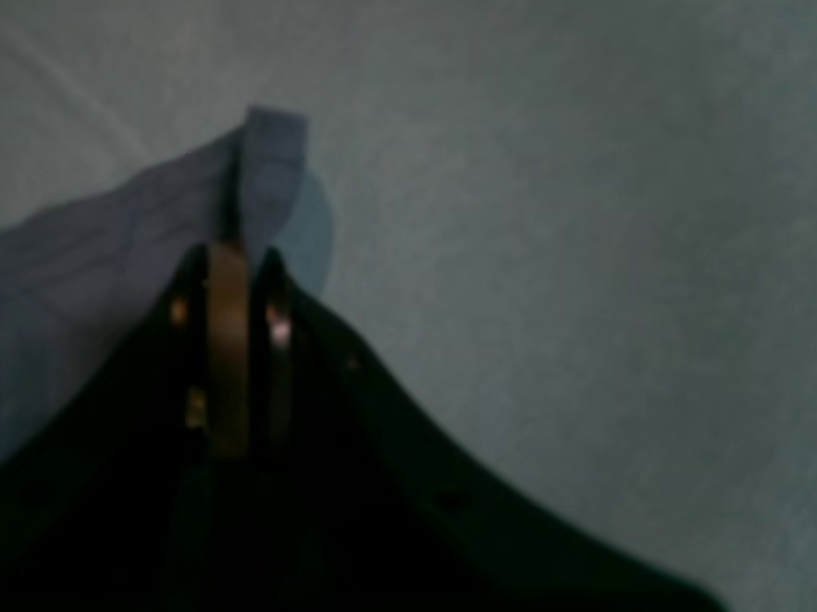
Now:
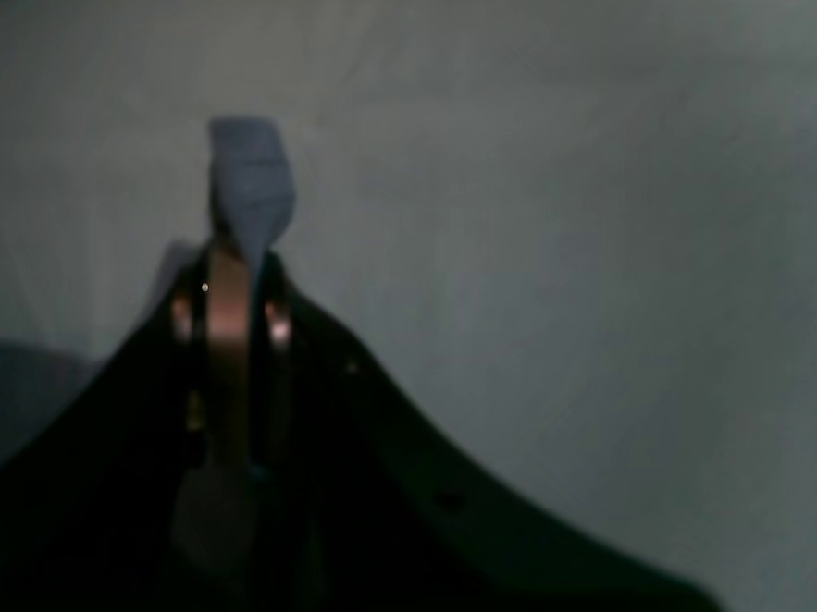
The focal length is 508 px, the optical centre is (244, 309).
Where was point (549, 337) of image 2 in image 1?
[572, 235]
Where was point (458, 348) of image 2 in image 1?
[418, 272]
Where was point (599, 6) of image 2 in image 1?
out of view
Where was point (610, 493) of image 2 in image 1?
[696, 489]
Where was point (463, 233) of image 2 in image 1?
[407, 73]
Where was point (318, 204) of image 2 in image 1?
[173, 67]
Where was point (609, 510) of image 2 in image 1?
[696, 518]
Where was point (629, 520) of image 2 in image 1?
[732, 532]
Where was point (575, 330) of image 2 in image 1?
[620, 215]
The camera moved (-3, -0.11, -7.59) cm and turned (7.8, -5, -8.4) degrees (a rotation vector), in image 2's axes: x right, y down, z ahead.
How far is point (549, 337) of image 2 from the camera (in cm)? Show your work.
Match in image 1: (572, 235)
Lens distortion: small
With the camera's turn undone = (572, 235) rotated by (-7.8, 5, 8.4) degrees = (640, 357)
Parallax in x = 640 - 549 = 91 px
Pixels from centre = 640 - 244 = 396 px
Depth = (focal length · move right - pixels from centre · move ahead) / parallax = (508 · (-3) - 396 · (-7.59)) / 91 = (-1524 - (-3005.64)) / 91 = 1481.64 / 91 = 16.3 cm
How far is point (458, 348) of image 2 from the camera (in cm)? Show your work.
Match in image 1: (418, 272)
Lens distortion: small
With the camera's turn undone = (418, 272) rotated by (-7.8, 5, 8.4) degrees = (468, 371)
Parallax in y = 371 - 348 = 23 px
Pixels from centre = 371 - 309 = 62 px
Depth = (focal length · move down - pixels from centre · move ahead) / parallax = (508 · (-0.11) - 62 · (-7.59)) / 23 = (-55.88 - (-470.58)) / 23 = 414.7 / 23 = 18.0 cm
